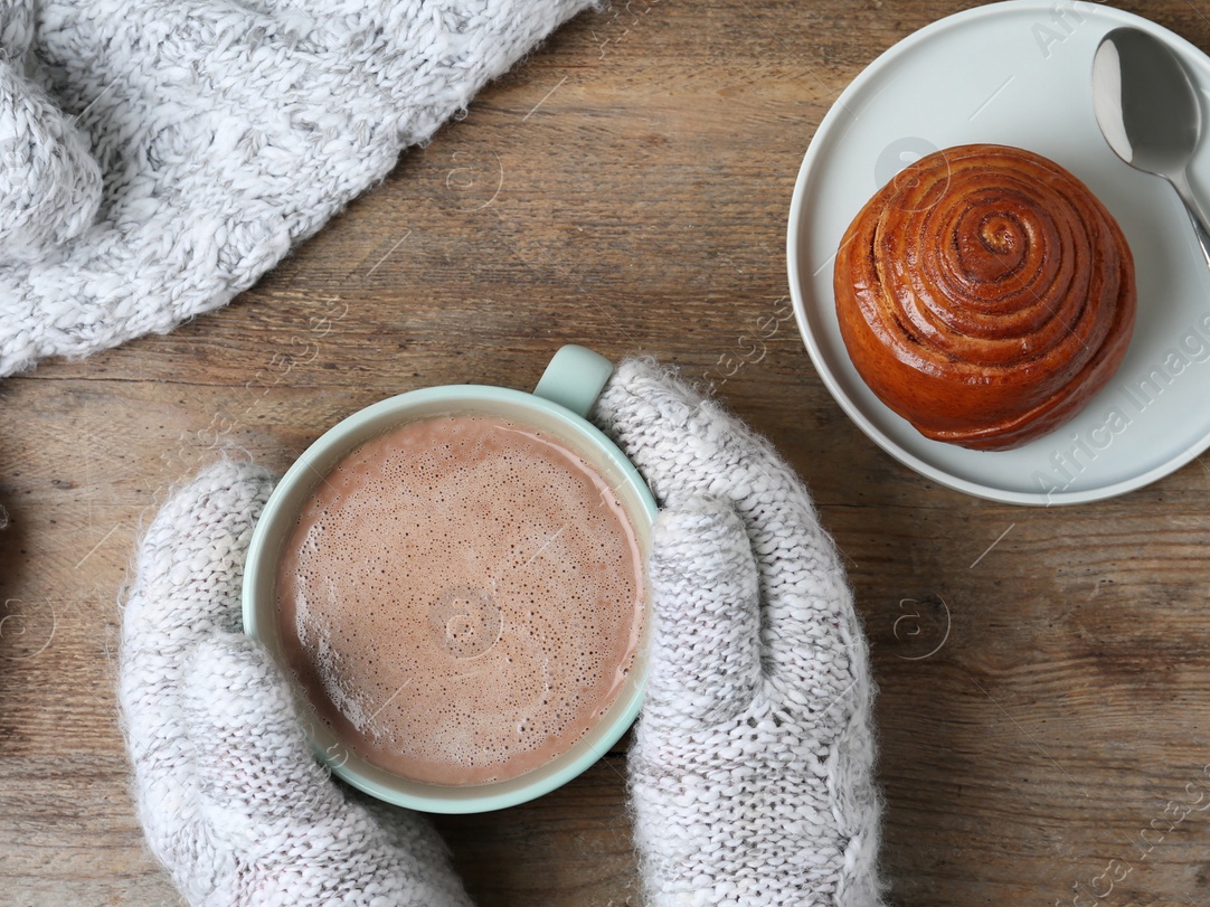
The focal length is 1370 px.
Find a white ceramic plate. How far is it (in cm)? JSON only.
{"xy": [1060, 124], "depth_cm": 43.6}
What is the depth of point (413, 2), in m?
0.435
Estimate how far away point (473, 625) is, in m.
0.398
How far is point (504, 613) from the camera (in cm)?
39.8
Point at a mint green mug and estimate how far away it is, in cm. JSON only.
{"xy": [385, 416], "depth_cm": 39.3}
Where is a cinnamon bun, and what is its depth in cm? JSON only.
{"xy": [984, 296], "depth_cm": 38.2}
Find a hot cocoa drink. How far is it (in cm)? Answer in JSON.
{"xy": [461, 601], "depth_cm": 39.8}
